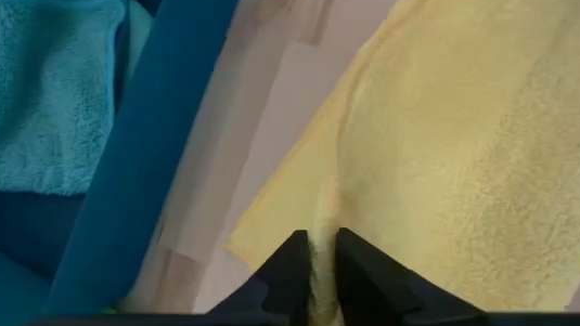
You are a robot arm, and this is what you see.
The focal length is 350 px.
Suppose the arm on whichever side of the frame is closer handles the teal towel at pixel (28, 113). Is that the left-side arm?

yes

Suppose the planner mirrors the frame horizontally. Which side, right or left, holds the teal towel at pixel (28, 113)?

right

